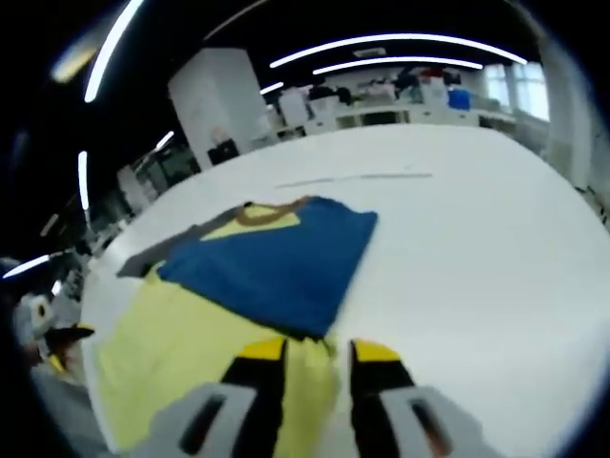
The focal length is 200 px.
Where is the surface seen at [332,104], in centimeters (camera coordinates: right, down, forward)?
(20.2, -162.6, 187.0)

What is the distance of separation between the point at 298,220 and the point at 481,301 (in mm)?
220

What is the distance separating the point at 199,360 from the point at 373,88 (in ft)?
20.110

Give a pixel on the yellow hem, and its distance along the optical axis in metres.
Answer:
(310, 382), 0.103 metres

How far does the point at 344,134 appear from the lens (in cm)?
71.9

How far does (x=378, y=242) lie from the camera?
19.1 cm

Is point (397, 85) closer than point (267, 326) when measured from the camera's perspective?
No

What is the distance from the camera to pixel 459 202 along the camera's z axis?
202mm

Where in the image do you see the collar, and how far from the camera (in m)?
(265, 214), 0.296 m

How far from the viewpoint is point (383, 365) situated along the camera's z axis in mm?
76

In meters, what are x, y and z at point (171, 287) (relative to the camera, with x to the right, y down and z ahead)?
(-0.204, 0.059, 0.227)

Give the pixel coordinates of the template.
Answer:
(357, 176)

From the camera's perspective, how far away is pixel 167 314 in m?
0.188

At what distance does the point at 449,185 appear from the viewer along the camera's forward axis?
23.7cm

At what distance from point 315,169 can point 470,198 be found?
1.064 feet

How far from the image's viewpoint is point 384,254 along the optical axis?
0.177m

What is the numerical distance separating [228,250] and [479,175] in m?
0.419

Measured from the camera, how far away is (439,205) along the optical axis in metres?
0.209

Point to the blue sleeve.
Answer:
(276, 262)

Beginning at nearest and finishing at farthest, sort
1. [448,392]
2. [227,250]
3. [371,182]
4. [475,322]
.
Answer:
[448,392]
[475,322]
[227,250]
[371,182]

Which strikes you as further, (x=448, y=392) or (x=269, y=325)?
(x=269, y=325)
